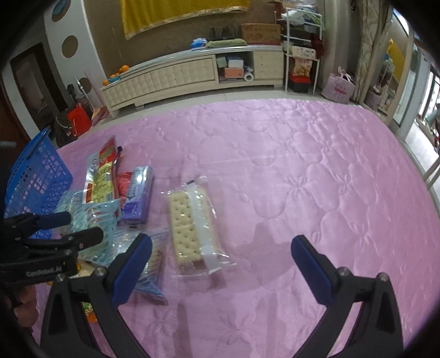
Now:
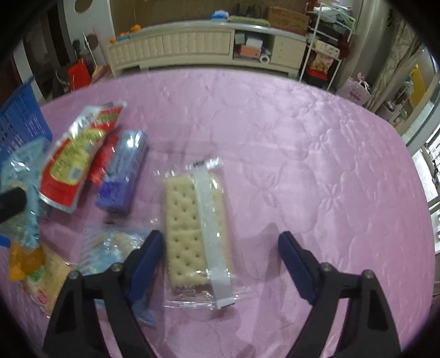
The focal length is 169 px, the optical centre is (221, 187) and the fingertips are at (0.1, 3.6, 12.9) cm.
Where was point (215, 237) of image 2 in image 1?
[204, 227]
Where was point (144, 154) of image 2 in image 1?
[152, 181]
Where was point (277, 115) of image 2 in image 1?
[248, 133]
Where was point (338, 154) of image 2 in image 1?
[304, 151]
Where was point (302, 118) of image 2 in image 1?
[271, 130]
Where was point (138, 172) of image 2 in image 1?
[149, 194]
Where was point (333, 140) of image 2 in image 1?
[299, 141]
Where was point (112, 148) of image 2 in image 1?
[127, 180]
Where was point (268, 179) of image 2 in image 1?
[243, 184]
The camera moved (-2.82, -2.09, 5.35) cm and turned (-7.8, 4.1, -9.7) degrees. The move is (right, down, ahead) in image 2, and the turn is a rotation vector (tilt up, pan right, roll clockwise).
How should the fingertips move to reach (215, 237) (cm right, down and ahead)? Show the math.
Match in image 1: (204, 227)
Lens distortion: small
Without the rotation = (204, 227) rotated by (7.8, -4.1, 9.7) degrees = (188, 199)
Parallax in y = 199 − 237 = -38 px
Pixels from centre = 199 − 187 = 12 px
Depth = (focal length × move down − pixels from centre × move ahead) ÷ parallax = (169 × (-2.09) − 12 × 5.35) ÷ (-38) = (-353.21 − 64.2) ÷ (-38) = -417.41 ÷ (-38) = 11.0 cm
Right of the camera = (x − centre x) × depth ÷ focal length = (215 − 221) × 11.0 ÷ 169 = -0.4 cm
Down from the camera = (y − centre y) × depth ÷ focal length = (237 − 187) × 11.0 ÷ 169 = 3.3 cm
From the fingertips = (right, down, depth) − fingertips = (-0.4, 3.3, 11.0) − (0.1, 3.6, 12.9) = (-0.5, -0.3, -1.9) cm
Would the fingertips close on that exact spot? yes
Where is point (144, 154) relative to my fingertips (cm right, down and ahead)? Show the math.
Match in image 1: (152, 181)
Lens distortion: too large to triangulate
Depth ≈ 14.8 cm
Right of the camera ≈ -7.3 cm
Down from the camera ≈ -3.2 cm
From the fingertips = (right, down, depth) − fingertips = (-7.3, -3.2, 14.8) − (0.1, 3.6, 12.9) = (-7.4, -6.8, 1.9) cm
Would the fingertips close on that exact spot? no
